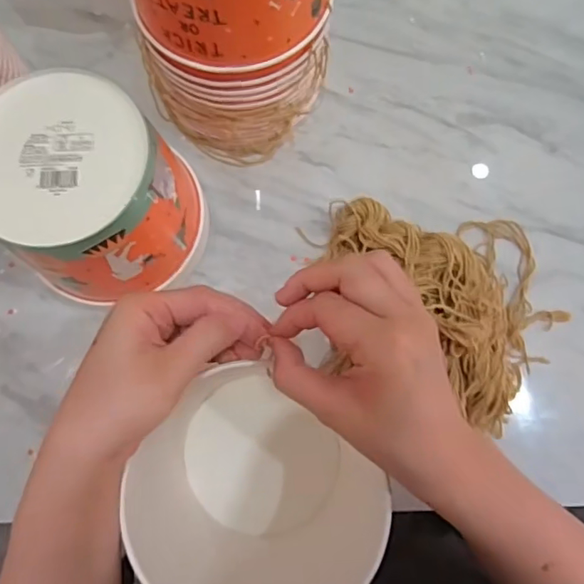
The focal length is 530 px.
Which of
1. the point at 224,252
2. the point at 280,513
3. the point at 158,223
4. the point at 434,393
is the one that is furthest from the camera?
the point at 224,252

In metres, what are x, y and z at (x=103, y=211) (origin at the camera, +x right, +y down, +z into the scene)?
(-0.124, -0.054, 0.341)

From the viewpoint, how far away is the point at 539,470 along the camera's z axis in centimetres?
47.0

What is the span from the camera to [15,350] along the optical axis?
48.2 cm

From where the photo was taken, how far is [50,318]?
48.8cm

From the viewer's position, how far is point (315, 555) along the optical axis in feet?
1.486

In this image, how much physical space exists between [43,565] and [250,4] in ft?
1.190

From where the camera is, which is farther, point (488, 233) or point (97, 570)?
point (488, 233)

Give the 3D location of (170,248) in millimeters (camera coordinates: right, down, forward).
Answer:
(-101, -37, 433)

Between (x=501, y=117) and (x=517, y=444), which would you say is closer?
(x=517, y=444)

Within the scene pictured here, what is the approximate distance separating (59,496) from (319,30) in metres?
0.372

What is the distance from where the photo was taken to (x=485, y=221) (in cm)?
51.0

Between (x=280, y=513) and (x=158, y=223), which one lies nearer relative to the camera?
(x=158, y=223)

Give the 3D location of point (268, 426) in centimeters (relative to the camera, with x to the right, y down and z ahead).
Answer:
(-2.2, 11.1, 46.1)

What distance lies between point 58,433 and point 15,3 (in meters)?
0.461

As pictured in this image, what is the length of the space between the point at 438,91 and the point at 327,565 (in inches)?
17.51

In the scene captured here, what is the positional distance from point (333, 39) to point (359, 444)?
0.413 meters

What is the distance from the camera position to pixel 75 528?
11.77 inches

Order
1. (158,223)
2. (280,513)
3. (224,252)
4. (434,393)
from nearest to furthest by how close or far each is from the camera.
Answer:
(434,393), (158,223), (280,513), (224,252)

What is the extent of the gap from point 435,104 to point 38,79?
0.366 meters

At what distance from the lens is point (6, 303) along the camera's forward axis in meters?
0.488

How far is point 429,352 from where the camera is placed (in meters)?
0.292

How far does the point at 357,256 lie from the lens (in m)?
0.302
